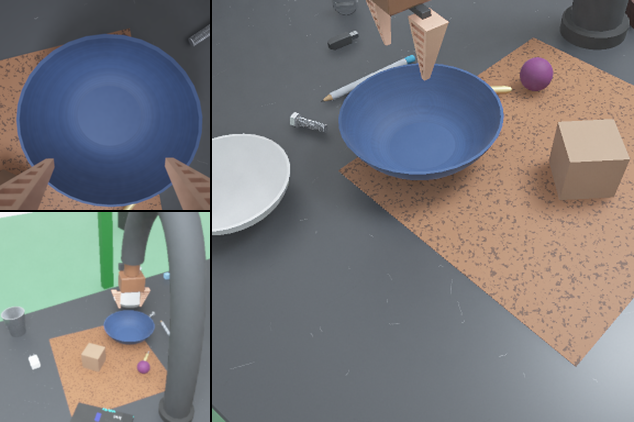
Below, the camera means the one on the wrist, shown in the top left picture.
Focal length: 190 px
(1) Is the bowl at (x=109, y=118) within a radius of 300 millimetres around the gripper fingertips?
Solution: Yes.
